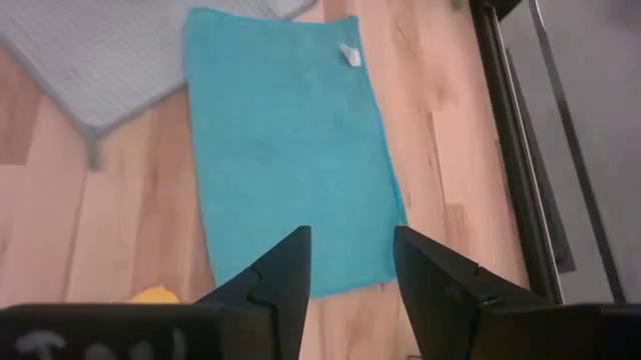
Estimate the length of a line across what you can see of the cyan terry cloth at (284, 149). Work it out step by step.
Real span ≈ 19.7 cm
Opposite edges: (196, 159), (383, 138)
Span in the image = √((383 − 196)² + (159 − 138)²) = 188 px
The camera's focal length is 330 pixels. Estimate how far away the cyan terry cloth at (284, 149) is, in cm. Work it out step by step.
Distance = focal length × real span / span in the image = 330 × 19.7 / 188 = 34.6 cm
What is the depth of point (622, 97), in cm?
192.0
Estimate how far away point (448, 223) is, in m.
0.355
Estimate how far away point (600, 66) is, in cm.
195.2
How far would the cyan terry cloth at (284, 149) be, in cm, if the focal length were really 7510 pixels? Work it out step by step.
Distance = focal length × real span / span in the image = 7510 × 19.7 / 188 = 787.0 cm
